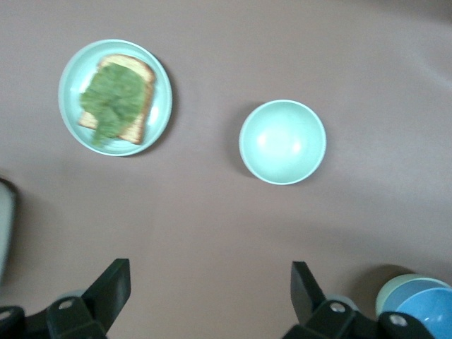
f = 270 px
(1) how far away is the green plate near column 159, row 70 from the camera in this shot
[cm]
Solution: 47.4
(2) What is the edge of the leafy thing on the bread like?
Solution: Ruffled and frilly
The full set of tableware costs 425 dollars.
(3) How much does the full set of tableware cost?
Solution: The full set of tableware costs 425 dollars.
(4) Based on this wrist cam shot, is the green plate near column 159, row 70 left of where the TCP is now?
Solution: Yes
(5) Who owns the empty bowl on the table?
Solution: I can't tell from the photo who owns the bowl.
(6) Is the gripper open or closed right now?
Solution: Open
